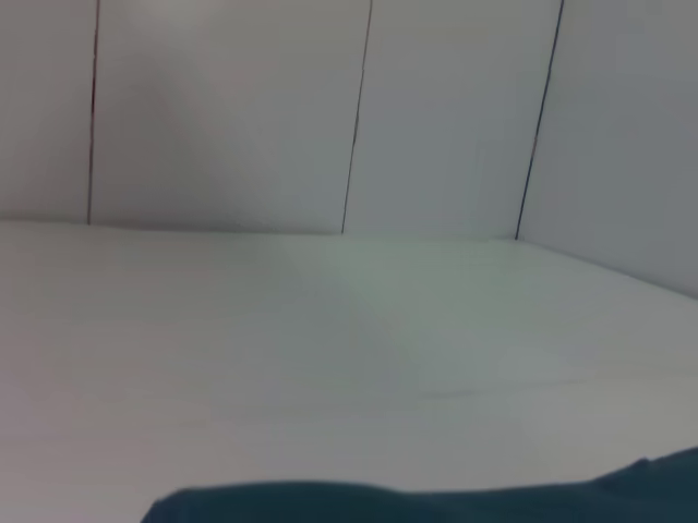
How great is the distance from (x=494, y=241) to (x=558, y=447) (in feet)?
2.773

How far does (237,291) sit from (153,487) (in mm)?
382

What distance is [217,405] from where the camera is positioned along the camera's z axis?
1.464 ft

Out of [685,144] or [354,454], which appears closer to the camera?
[354,454]

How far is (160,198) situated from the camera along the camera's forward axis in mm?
976

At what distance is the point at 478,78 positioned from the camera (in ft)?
3.824

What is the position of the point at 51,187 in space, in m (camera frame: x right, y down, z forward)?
(-0.394, -0.107, 0.912)

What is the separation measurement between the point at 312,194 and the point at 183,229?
215 millimetres

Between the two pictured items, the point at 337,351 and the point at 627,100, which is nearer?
the point at 337,351

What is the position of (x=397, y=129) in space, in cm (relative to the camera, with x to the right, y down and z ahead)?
(9.4, -23.1, 111.9)

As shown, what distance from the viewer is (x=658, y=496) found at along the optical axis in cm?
39.8

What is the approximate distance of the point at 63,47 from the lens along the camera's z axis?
0.871 metres

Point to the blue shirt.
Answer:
(436, 505)

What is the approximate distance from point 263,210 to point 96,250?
0.298 m

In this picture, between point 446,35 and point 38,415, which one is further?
point 446,35

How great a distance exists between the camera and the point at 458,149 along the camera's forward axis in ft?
3.897

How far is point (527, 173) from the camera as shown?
1278mm

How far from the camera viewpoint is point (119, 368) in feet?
1.593
